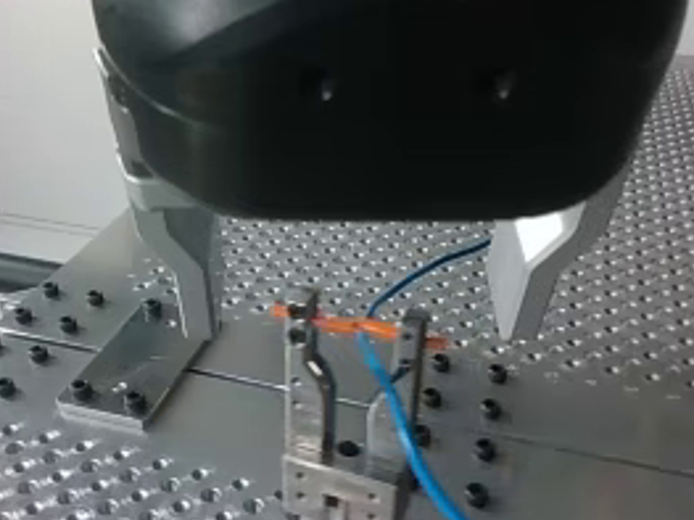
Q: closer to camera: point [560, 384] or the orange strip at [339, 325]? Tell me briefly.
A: The orange strip at [339, 325] is closer.
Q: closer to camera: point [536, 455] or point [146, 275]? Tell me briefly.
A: Point [536, 455] is closer.
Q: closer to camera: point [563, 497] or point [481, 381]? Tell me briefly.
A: Point [563, 497] is closer.
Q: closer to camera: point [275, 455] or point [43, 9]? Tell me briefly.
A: Point [275, 455] is closer.
